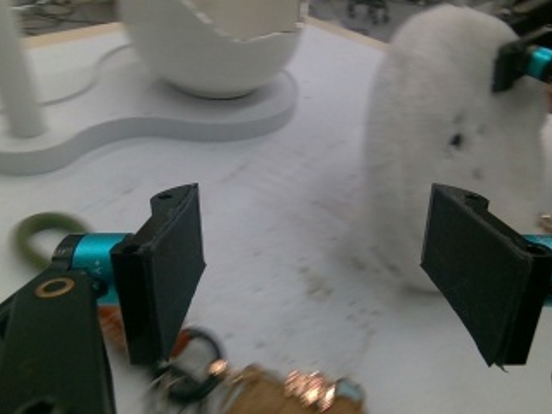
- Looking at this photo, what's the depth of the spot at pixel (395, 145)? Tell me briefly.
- Estimated at 0.168 metres.
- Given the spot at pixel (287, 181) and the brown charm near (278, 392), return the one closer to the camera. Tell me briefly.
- Looks like the brown charm near (278, 392).
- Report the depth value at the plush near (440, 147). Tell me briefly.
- It's 0.184 metres away.
